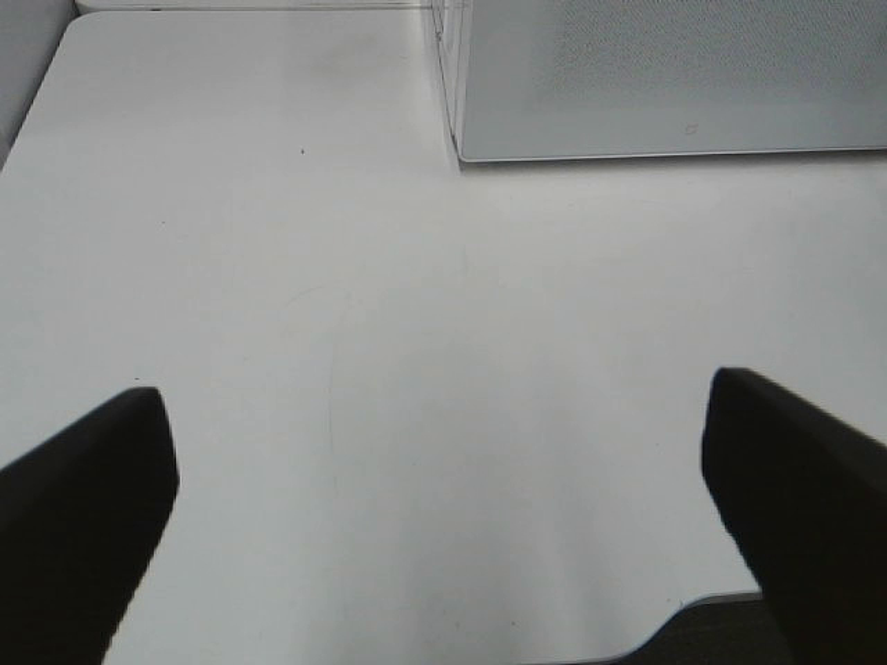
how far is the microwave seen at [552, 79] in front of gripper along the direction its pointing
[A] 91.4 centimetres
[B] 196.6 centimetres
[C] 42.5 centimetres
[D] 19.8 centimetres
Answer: C
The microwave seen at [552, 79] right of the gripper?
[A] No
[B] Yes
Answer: B
